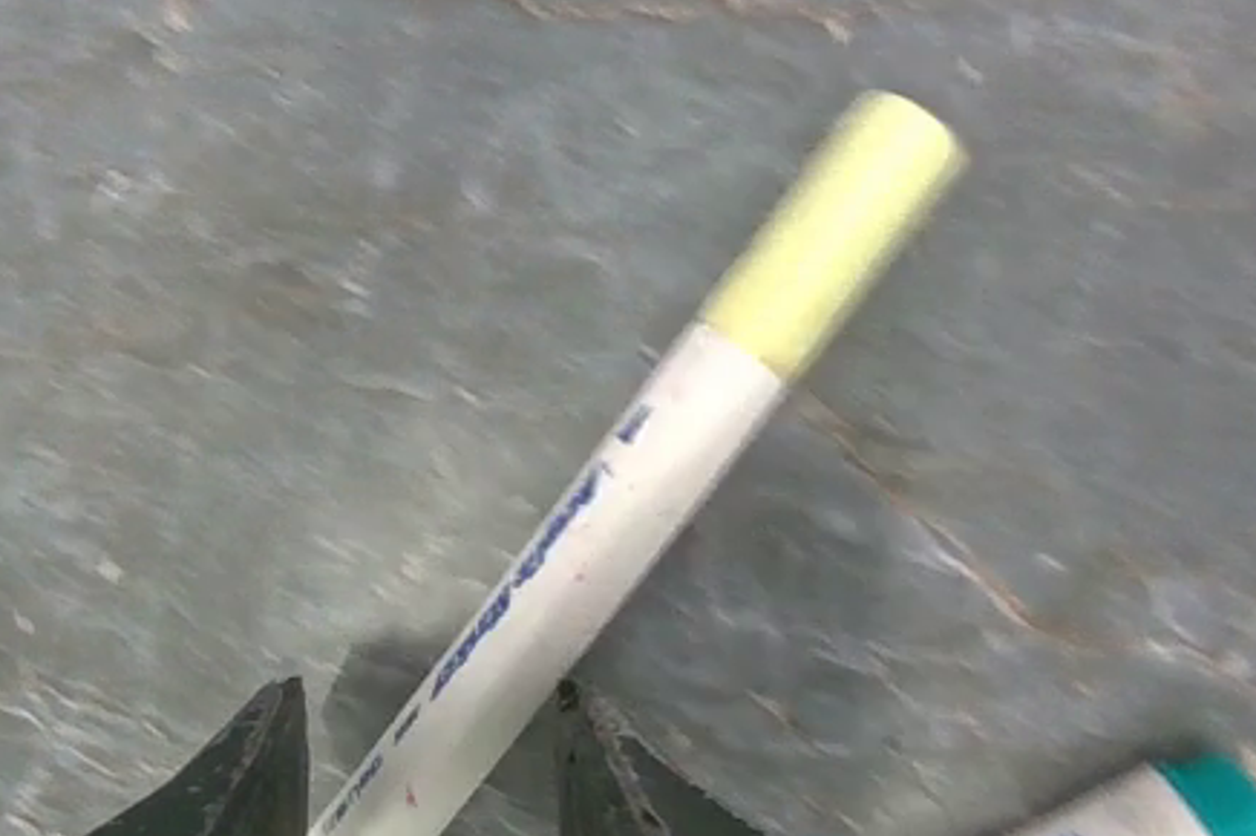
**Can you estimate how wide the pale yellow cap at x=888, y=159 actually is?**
13 mm, roughly.

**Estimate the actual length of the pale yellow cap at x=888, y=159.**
Maybe 32 mm.

